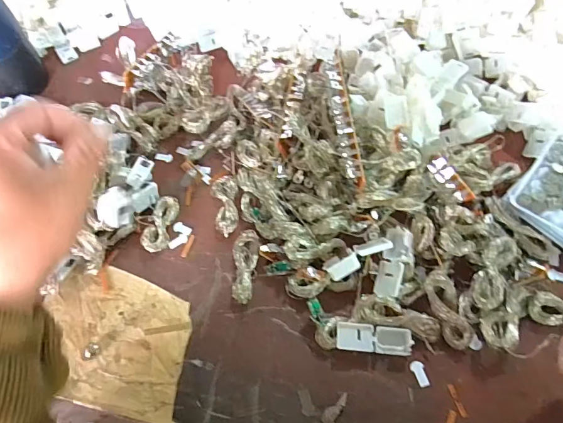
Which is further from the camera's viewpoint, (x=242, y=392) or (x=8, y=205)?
(x=242, y=392)

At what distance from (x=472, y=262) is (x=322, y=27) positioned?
297mm

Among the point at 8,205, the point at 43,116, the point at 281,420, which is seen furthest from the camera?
the point at 281,420

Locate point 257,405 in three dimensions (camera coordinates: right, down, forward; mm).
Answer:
(-18, 143, 295)

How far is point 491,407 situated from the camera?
0.287 m

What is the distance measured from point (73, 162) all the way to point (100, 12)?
0.362 meters

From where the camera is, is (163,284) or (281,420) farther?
(163,284)

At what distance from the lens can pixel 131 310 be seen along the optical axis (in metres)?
0.336

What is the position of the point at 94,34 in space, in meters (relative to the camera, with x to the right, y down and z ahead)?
(-0.230, -0.218, 0.493)

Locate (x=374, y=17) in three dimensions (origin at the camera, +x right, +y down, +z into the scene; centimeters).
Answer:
(10.5, -21.8, 45.1)

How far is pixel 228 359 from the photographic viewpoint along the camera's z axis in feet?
1.025

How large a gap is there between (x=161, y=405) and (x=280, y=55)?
0.342 m

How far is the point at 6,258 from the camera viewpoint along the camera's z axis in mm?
197

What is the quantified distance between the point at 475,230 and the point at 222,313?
0.707ft

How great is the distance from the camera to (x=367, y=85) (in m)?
0.379

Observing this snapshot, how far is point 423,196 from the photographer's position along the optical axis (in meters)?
0.358

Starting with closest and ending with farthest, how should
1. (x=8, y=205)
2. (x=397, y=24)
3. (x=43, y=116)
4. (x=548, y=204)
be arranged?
(x=8, y=205)
(x=43, y=116)
(x=548, y=204)
(x=397, y=24)

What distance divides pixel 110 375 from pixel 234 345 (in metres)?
0.099

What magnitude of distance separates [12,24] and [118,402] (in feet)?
1.258

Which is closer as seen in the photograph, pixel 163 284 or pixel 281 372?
pixel 281 372

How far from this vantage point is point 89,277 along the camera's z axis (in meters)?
0.348

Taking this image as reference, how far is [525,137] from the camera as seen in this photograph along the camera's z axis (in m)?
0.387

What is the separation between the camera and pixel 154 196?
0.374 m
